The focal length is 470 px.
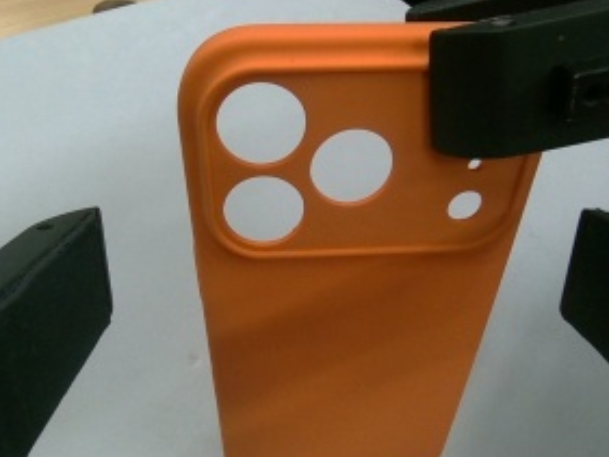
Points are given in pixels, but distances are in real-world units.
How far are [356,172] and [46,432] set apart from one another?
224 mm

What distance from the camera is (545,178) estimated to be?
363mm

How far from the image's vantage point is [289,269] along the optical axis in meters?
0.094

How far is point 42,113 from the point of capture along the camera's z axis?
27.4 cm

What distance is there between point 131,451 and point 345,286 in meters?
0.142

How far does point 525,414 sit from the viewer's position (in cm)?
24.6

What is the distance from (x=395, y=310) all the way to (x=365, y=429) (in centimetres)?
6.4

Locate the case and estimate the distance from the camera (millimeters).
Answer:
(337, 317), 104 millimeters

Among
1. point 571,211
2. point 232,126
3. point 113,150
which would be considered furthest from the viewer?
point 571,211

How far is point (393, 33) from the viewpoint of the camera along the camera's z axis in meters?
0.072

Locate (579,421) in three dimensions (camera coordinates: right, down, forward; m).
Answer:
(0.144, 0.101, 0.252)

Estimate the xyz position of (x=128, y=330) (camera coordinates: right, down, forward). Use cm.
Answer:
(-8.1, 4.7, 21.5)

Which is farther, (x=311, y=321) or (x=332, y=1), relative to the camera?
(x=332, y=1)

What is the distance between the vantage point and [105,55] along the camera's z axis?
1.043ft

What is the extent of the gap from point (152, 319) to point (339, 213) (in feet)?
0.532

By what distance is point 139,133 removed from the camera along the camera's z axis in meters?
0.286

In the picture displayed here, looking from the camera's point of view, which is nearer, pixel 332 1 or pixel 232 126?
pixel 232 126

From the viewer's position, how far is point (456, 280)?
0.334 feet
